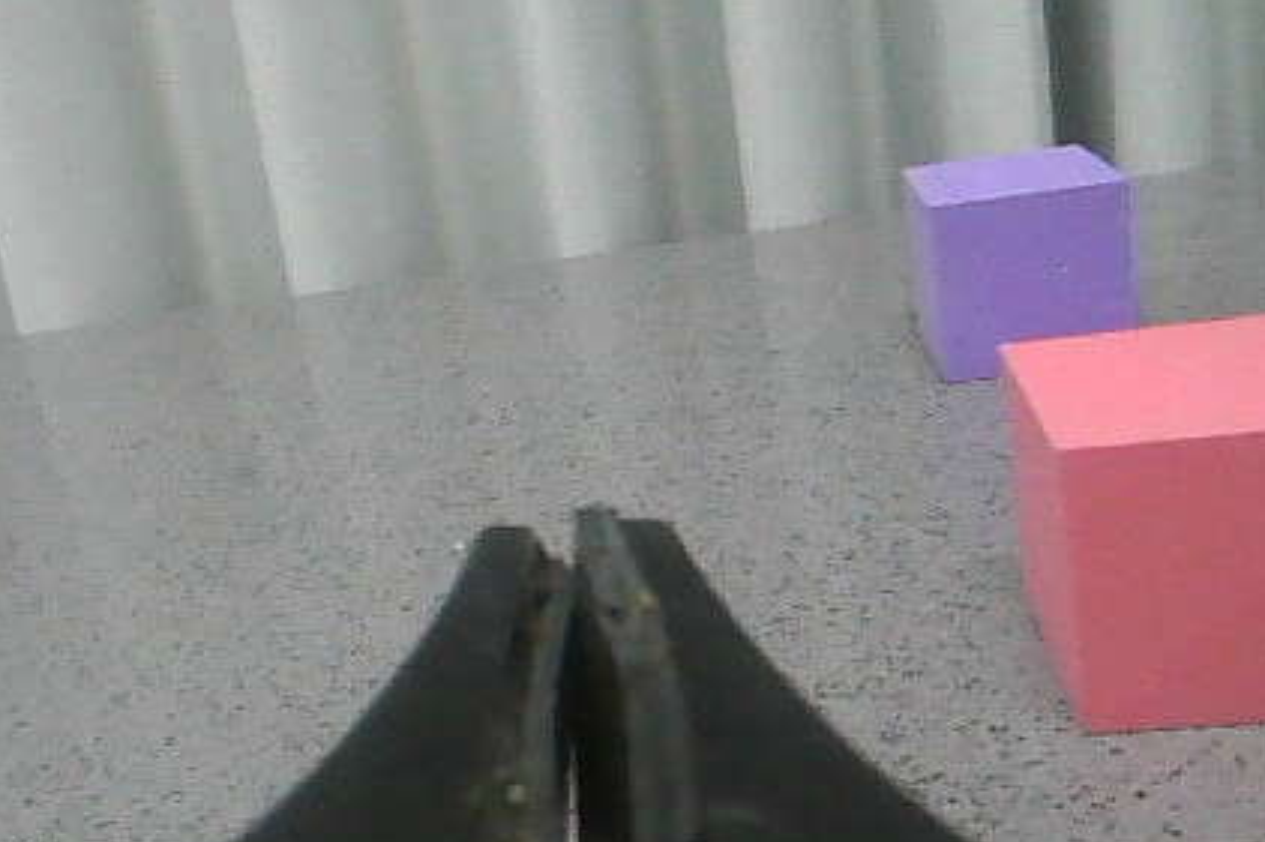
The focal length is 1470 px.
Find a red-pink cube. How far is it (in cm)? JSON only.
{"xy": [1206, 465], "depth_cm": 27.1}
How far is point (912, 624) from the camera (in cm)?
33.8
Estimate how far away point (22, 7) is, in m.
0.70
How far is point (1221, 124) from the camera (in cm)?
69.6
